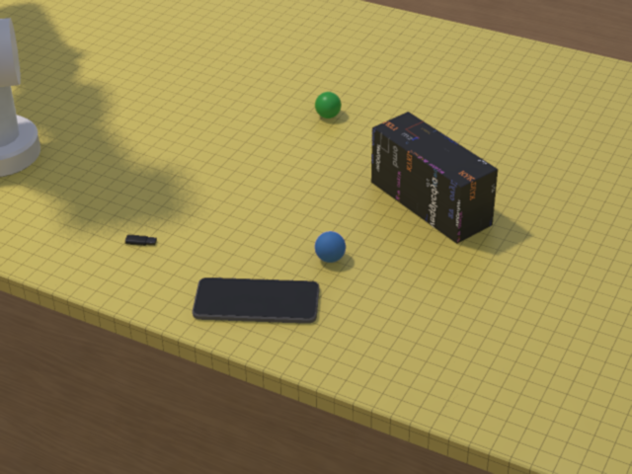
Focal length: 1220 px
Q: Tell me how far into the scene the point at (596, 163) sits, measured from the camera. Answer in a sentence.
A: The camera is 172 cm from the point at (596, 163).
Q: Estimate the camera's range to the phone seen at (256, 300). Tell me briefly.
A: About 149 cm.
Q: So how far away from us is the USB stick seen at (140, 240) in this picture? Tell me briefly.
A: 159 cm.
